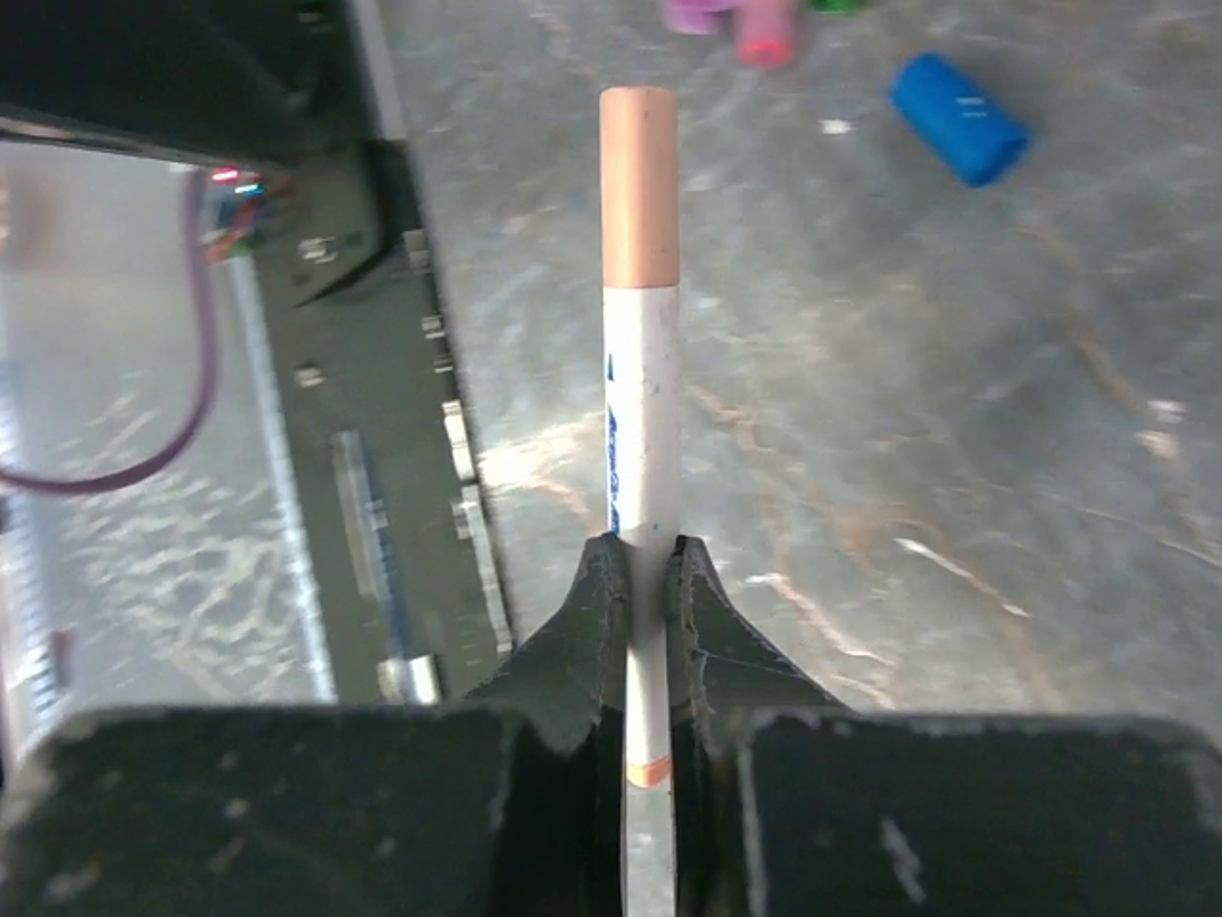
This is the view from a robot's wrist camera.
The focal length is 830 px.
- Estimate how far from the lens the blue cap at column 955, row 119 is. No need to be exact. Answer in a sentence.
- The blue cap at column 955, row 119 appears at a camera distance of 7 inches.
